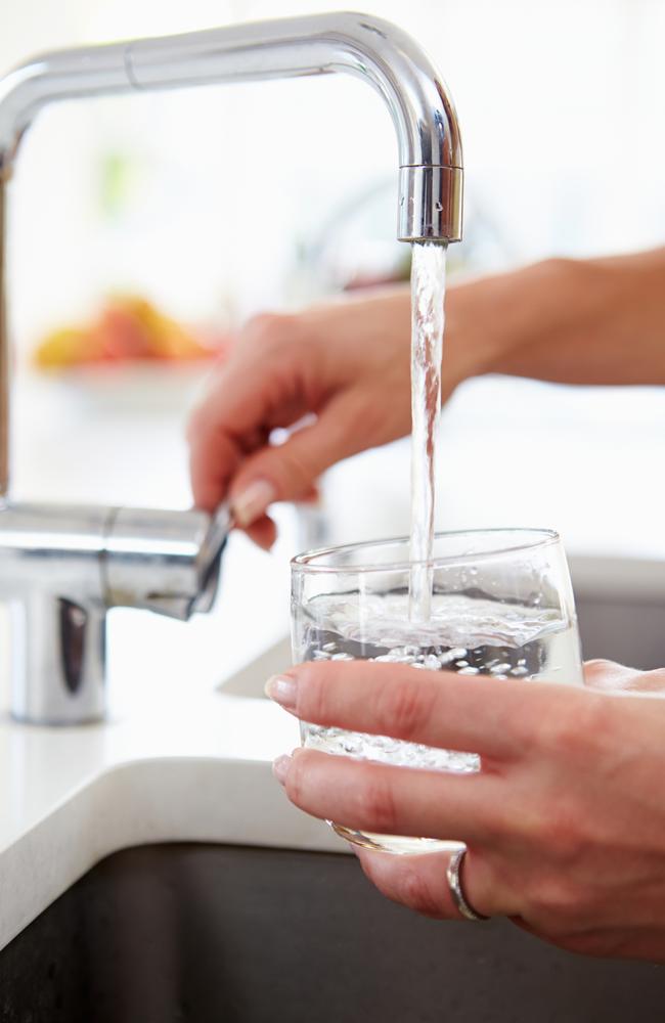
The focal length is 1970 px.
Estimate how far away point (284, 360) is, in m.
0.868
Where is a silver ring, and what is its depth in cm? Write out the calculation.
Location: (457, 887)
Opposite edges: (453, 852), (469, 919)
Span in pixels = sqrt((469 - 453)^2 + (919 - 852)^2) = 69 px
Real span: about 1.9 cm
Distance from the camera = focal length * real span / span in pixels = 1970 * 1.9 / 69 = 54.2 cm
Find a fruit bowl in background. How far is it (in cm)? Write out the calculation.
Location: (130, 358)
Opposite edges: (32, 358), (224, 356)
Span in pixels = sqrt((224 - 32)^2 + (358 - 356)^2) = 192 px
Real span: about 25.5 cm
Distance from the camera = focal length * real span / span in pixels = 1970 * 25.5 / 192 = 261.6 cm
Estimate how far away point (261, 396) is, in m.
0.877
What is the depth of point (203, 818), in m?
0.710
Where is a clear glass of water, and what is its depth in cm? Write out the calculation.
Location: (457, 630)
Opposite edges: (301, 725), (565, 566)
Span in pixels = sqrt((565 - 301)^2 + (725 - 566)^2) = 308 px
Real span: about 8.9 cm
Distance from the camera = focal length * real span / span in pixels = 1970 * 8.9 / 308 = 56.9 cm
